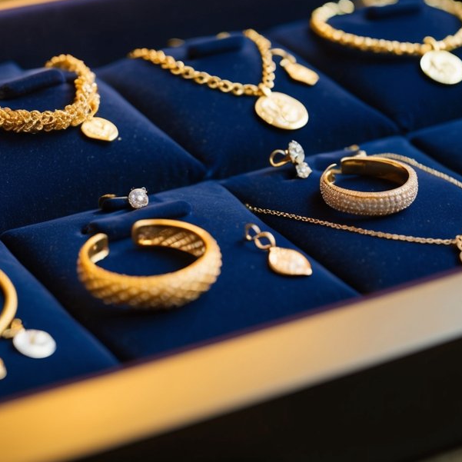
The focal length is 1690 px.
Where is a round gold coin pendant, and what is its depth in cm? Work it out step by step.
Pixel: (281, 111)
Opposite edges: (257, 102), (307, 120)
Apparent size = √((307 - 257)² + (120 - 102)²) = 53 px
Actual size ≈ 1.7 cm
Depth = focal length · actual size / apparent size = 1690 · 1.7 / 53 = 54.2 cm
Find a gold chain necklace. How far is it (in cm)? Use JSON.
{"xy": [457, 241], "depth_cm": 47.1}
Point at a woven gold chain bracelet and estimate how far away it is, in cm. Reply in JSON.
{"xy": [36, 117], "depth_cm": 50.5}
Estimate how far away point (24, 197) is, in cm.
49.1
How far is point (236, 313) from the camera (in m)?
0.44
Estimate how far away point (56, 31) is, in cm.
56.4
